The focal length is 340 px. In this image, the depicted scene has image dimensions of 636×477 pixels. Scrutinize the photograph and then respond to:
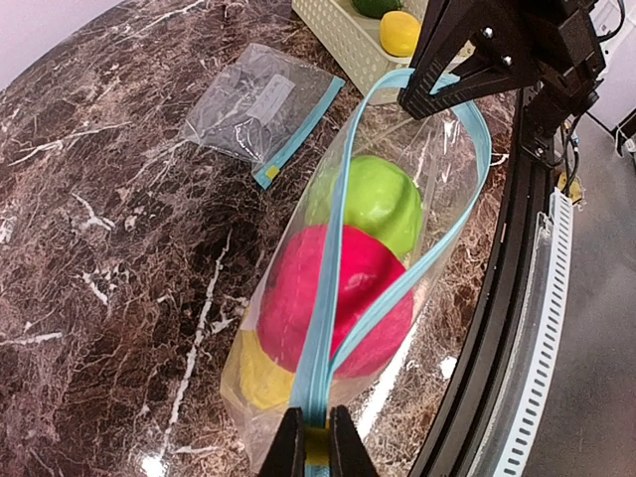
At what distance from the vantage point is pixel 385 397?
0.261 meters

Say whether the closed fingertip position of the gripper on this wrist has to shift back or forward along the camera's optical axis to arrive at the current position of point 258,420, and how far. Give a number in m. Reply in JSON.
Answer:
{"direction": "forward", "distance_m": 0.146}

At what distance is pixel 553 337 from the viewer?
304 mm

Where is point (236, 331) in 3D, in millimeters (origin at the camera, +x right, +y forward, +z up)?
(-60, 267, -74)

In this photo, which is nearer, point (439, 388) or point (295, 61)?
point (439, 388)

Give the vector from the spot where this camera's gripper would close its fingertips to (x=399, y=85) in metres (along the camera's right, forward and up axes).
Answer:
(0.047, 0.075, 0.137)

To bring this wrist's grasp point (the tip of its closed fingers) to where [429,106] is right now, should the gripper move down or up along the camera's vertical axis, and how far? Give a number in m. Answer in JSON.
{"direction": "up", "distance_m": 0.127}

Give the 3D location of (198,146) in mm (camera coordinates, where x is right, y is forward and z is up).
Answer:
(-117, 337, 98)

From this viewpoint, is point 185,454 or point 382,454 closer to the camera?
point 185,454

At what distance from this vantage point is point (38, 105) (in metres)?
0.332

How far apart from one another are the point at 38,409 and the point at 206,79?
405 millimetres

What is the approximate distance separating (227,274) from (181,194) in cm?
9.4

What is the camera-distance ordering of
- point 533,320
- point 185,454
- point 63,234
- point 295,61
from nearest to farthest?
point 185,454
point 63,234
point 533,320
point 295,61

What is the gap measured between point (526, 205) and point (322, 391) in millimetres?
408

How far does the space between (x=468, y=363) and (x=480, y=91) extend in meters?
0.242

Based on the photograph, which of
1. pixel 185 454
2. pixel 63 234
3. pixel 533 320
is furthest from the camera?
pixel 533 320

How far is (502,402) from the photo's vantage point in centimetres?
26.8

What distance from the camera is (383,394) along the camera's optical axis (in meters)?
0.263

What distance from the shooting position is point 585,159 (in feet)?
1.500

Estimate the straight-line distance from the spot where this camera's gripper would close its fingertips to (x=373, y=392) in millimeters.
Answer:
191

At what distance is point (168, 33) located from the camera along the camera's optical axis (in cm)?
41.7

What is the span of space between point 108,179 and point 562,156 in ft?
2.069

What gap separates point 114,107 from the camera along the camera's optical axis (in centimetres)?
34.4

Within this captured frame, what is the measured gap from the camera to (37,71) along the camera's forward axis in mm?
359

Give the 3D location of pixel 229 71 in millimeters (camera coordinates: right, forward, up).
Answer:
(-102, 390, 214)

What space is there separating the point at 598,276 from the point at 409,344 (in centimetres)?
32.2

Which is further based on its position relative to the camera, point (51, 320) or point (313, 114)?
point (313, 114)
